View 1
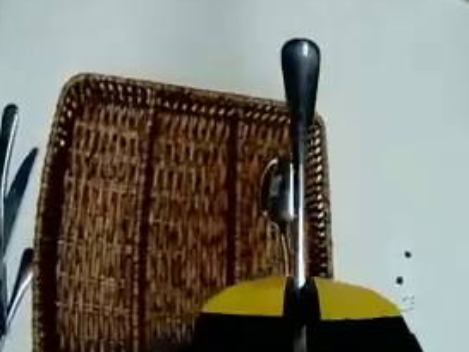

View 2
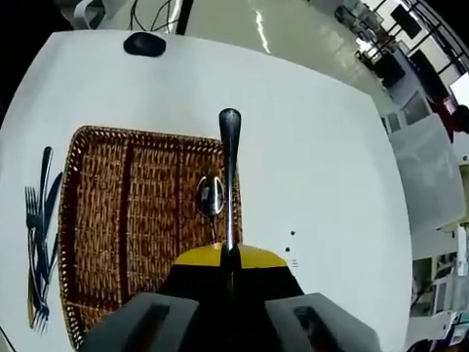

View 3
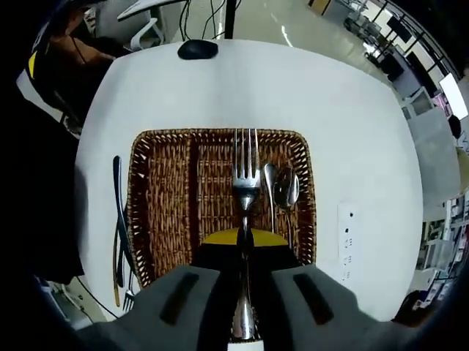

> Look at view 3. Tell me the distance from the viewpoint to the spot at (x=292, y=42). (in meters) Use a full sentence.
From the lens, the spot at (x=292, y=42) is about 1.683 meters away.
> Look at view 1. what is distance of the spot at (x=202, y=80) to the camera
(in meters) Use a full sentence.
Relative to the camera, the spot at (x=202, y=80) sits at a depth of 0.393 meters.
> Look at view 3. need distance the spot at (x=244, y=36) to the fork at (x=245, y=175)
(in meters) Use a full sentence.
The vector from the spot at (x=244, y=36) to the fork at (x=245, y=175) has a length of 2.245 meters.
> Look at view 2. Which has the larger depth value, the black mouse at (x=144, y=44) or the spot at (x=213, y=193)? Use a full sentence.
Measured from the camera, the farther of the black mouse at (x=144, y=44) and the spot at (x=213, y=193) is the black mouse at (x=144, y=44).
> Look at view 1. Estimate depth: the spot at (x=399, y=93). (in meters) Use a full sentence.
From where the picture was taken, the spot at (x=399, y=93) is about 0.452 meters away.
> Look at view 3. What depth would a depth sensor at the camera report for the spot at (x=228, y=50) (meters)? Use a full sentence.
Relative to the camera, the spot at (x=228, y=50) sits at a depth of 0.319 meters.
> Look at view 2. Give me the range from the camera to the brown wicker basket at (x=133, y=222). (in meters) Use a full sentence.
The brown wicker basket at (x=133, y=222) has a depth from the camera of 0.273 meters.
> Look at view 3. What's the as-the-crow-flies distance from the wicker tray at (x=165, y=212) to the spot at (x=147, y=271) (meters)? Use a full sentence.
The direct distance between the wicker tray at (x=165, y=212) and the spot at (x=147, y=271) works out to 0.108 meters.
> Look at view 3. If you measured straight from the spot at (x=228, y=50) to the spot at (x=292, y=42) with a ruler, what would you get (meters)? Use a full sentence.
The vector from the spot at (x=228, y=50) to the spot at (x=292, y=42) has a length of 2.159 meters.
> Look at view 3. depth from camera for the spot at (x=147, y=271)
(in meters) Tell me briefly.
The camera depth at the spot at (x=147, y=271) is 0.163 meters.
